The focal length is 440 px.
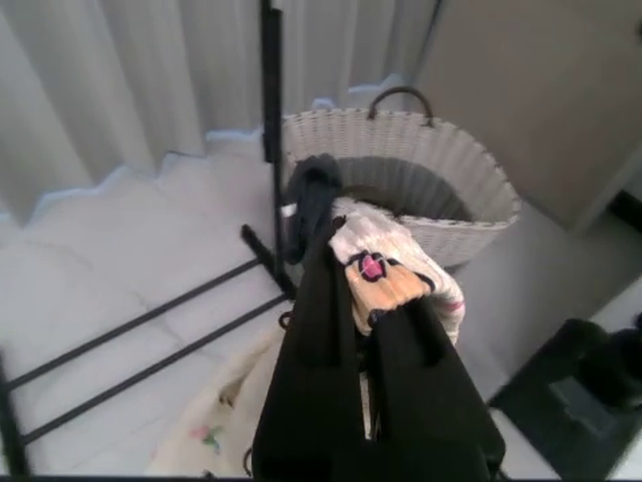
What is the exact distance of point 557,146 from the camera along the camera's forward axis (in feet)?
4.43

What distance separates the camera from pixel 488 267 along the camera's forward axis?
1315 mm

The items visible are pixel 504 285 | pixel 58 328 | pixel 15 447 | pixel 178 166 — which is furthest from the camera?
pixel 178 166

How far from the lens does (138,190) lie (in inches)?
55.54

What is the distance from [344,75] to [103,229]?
1019 mm

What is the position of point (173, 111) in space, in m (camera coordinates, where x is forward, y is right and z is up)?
(1.377, -0.471, 0.412)

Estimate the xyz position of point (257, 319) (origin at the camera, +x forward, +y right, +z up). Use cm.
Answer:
(114.9, -16.8, -20.8)

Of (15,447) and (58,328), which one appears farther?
(58,328)

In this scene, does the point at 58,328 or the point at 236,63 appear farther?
the point at 236,63

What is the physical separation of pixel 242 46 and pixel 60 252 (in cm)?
82.9

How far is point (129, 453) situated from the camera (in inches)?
36.46

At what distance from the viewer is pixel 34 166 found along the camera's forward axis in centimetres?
126.4

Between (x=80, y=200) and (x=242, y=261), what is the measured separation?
1.892 ft

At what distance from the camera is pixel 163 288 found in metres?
1.20

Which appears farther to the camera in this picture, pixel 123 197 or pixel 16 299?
pixel 123 197

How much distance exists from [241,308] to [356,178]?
0.46 metres

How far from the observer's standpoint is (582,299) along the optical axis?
1281 mm

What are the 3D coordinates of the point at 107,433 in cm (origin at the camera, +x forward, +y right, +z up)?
(94.8, -47.3, -42.7)

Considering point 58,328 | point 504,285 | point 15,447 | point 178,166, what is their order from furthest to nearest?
point 178,166 > point 504,285 > point 58,328 > point 15,447

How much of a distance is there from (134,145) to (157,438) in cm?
87.9

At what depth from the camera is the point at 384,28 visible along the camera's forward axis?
168.3 cm

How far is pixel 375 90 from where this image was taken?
1.85 metres

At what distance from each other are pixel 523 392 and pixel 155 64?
122.9 cm
